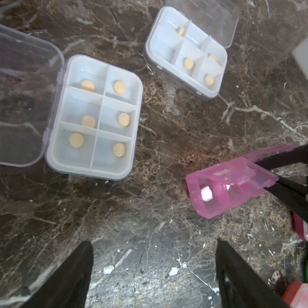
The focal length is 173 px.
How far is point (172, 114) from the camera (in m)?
0.19
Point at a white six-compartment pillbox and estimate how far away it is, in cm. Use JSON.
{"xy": [95, 117], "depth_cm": 14.7}
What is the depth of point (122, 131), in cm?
16.3
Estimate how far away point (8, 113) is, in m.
0.14
